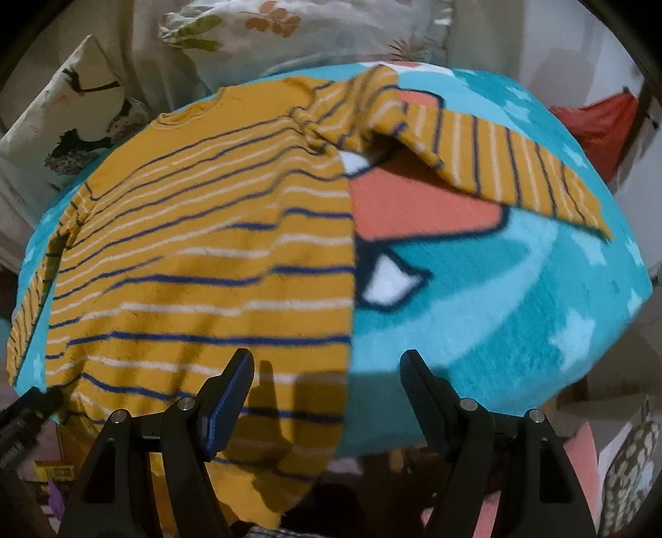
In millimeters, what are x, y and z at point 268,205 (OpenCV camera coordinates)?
(-44, -60, 183)

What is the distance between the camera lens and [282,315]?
14.4 cm

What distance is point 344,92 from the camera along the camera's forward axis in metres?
0.245

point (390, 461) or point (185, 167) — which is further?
point (185, 167)

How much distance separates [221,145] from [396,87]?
0.635 ft

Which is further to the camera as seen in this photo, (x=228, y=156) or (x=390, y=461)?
(x=228, y=156)

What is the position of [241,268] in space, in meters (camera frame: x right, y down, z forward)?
(-0.057, -0.010, 0.164)

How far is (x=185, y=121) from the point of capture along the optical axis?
10.93 inches

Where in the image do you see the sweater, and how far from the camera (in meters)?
(199, 257), 0.156 meters

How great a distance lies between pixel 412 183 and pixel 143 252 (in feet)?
0.807

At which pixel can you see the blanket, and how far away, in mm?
(517,306), 141 mm

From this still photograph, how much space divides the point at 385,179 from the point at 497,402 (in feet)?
0.609

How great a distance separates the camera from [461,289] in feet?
0.498

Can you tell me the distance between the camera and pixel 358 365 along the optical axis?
14.3 centimetres

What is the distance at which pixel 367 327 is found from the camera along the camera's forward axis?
5.92 inches

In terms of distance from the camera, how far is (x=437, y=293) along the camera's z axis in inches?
6.02

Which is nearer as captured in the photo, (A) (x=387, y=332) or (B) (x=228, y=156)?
(A) (x=387, y=332)

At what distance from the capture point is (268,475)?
0.118m

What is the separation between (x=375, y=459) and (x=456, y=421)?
8.3cm
